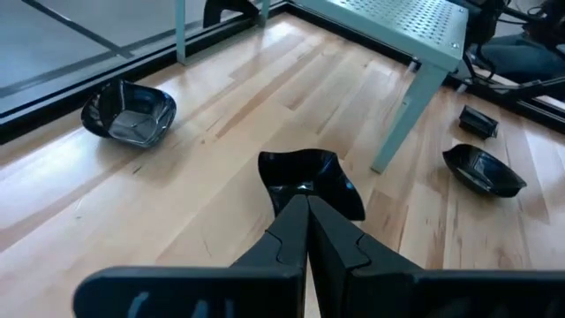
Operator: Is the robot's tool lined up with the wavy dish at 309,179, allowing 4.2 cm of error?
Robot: No.
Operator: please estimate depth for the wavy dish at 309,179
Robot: 30.8 cm.
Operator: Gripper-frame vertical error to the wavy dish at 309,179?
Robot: Down by 6.8 cm.
